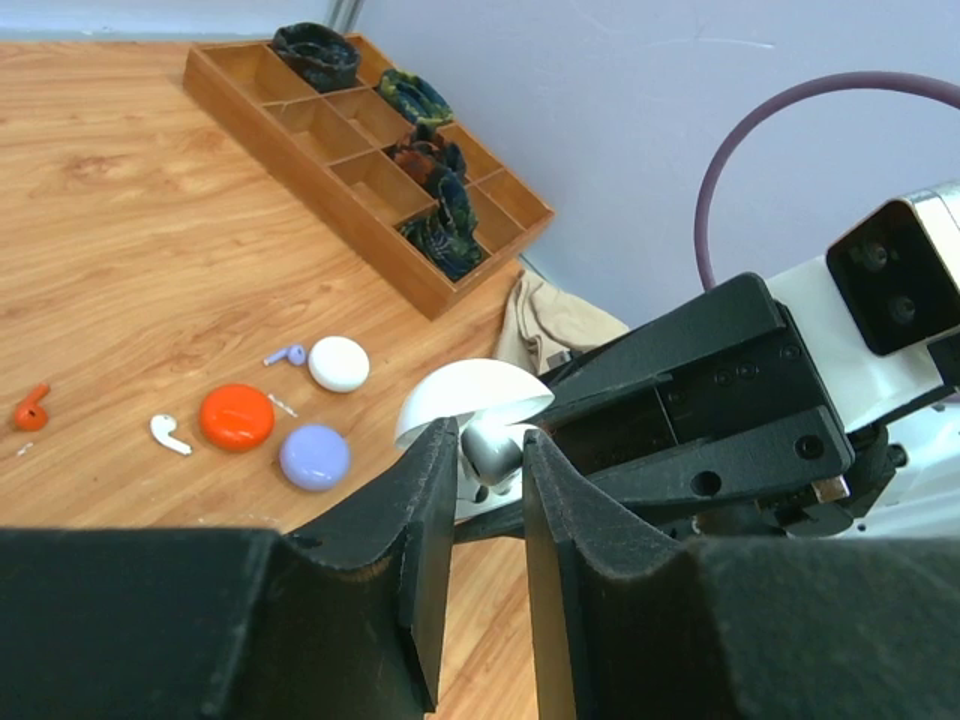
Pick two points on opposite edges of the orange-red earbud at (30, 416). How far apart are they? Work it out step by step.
True span ≈ 2.3 cm
Endpoints: (30, 430), (32, 392)
Span in pixels = sqrt((32 - 30)^2 + (430 - 392)^2) = 38 px
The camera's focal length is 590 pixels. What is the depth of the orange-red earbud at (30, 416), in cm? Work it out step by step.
Distance from the camera = focal length * true span / span in pixels = 590 * 2.3 / 38 = 35.7 cm
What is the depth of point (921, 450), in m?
0.301
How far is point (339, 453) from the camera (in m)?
0.423
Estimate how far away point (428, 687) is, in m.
0.101
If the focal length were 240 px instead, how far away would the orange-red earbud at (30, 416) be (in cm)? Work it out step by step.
Distance from the camera = focal length * true span / span in pixels = 240 * 2.3 / 38 = 14.5 cm
